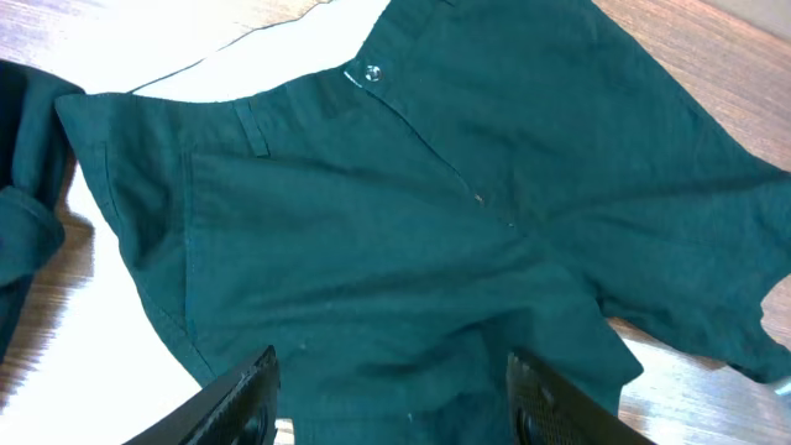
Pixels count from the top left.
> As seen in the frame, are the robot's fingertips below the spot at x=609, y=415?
No.
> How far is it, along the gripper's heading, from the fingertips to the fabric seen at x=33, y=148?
18.0 cm.
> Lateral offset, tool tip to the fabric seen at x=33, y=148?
23.3 cm to the left.
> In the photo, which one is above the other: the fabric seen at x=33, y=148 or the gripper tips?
The fabric seen at x=33, y=148.
